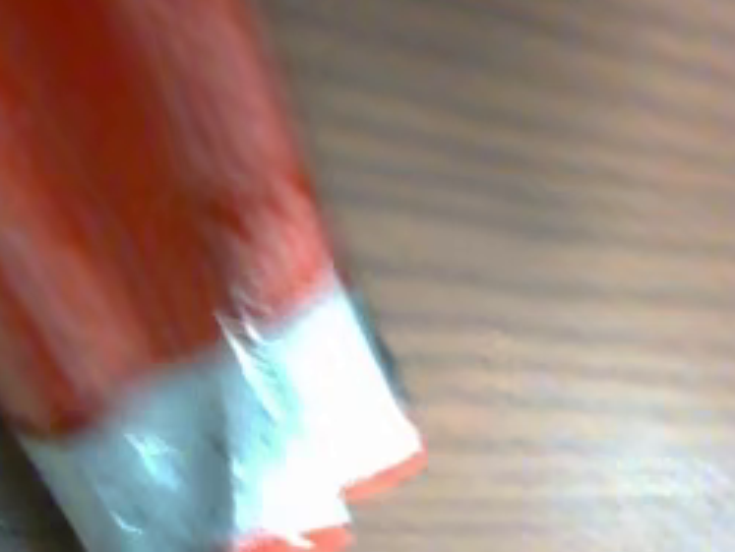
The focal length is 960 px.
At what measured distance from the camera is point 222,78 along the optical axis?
0.235 ft

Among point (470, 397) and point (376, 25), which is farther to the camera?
point (470, 397)

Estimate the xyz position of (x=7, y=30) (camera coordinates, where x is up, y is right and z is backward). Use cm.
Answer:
(1.7, -2.4, -6.2)

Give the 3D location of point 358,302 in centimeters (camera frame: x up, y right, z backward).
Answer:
(-0.3, -0.1, -9.2)

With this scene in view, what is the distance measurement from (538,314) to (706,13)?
0.104 ft

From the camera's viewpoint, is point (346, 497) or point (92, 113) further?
point (346, 497)

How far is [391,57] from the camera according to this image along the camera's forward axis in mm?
82

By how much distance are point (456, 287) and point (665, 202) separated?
25 mm

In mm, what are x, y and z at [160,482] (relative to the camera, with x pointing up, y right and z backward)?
(-18, -18, -83)

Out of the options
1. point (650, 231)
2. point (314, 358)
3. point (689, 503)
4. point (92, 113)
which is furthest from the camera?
point (689, 503)

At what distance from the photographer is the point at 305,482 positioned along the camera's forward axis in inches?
3.62

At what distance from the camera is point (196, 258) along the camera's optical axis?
0.249 feet

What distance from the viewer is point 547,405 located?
0.370 ft

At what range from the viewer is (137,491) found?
8.2 cm

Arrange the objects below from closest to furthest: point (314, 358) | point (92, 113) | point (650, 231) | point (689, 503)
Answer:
point (92, 113)
point (314, 358)
point (650, 231)
point (689, 503)

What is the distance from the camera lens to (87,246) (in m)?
0.070

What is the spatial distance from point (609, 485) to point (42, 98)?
89mm

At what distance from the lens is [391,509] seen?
108 millimetres

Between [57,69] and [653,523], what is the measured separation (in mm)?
103

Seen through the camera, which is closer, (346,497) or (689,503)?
(346,497)

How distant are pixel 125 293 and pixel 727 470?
94mm

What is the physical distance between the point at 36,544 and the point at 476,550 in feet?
0.182

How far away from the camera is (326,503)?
95mm
